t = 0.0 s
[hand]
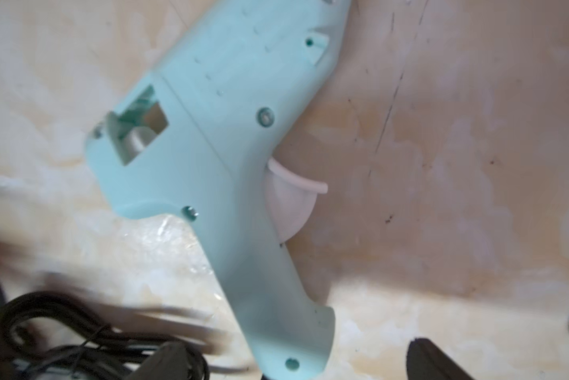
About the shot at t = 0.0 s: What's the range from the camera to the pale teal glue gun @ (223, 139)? 81 mm
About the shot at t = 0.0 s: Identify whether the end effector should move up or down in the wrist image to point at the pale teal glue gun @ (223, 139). up
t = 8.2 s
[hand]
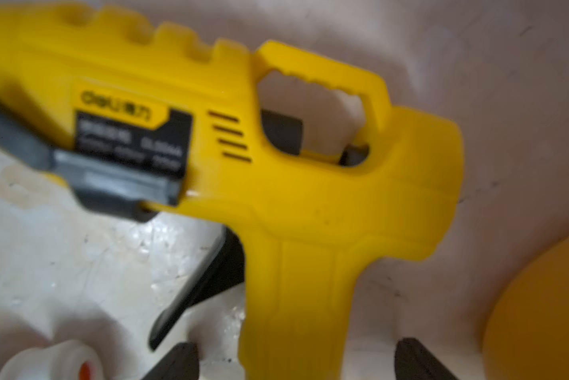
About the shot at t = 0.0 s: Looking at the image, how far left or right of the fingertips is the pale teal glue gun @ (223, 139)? left by 22 mm
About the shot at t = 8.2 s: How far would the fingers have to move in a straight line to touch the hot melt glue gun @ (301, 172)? 68 mm
